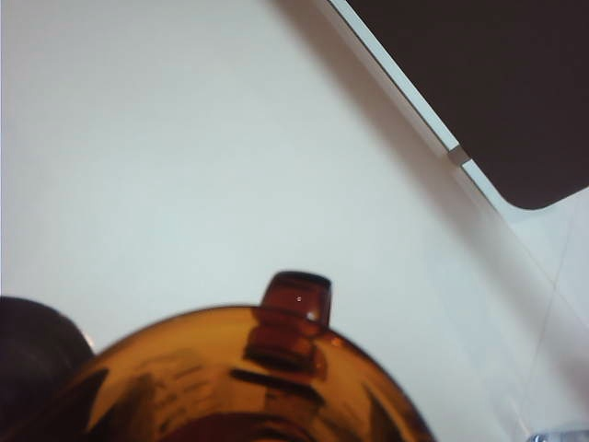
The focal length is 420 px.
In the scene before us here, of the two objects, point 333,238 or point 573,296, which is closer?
point 333,238

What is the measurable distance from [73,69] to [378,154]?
0.282 meters

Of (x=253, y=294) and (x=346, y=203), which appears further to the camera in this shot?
(x=346, y=203)

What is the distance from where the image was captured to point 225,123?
0.332 metres

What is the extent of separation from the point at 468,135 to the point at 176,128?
0.338m

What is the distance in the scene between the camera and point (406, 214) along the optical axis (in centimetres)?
41.5

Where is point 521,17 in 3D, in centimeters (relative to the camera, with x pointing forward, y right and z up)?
(40.0, 21.1, 19.3)

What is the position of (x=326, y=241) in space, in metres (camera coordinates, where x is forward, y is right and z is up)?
(0.338, 0.021, -0.018)

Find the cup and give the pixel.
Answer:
(248, 388)

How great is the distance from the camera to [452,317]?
385 millimetres

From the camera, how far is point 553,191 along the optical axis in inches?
18.10

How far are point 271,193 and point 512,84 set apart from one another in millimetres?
288

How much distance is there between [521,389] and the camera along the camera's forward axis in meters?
0.396

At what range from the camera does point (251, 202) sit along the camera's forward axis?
0.312 metres

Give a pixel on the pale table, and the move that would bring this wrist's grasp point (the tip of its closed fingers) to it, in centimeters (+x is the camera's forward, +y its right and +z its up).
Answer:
(185, 146), offset (20.5, -7.3, 8.9)

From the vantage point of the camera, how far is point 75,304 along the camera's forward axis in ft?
0.711

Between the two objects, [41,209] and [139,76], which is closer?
[41,209]

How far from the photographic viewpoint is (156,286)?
0.802 feet

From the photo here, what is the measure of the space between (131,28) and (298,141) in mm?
158
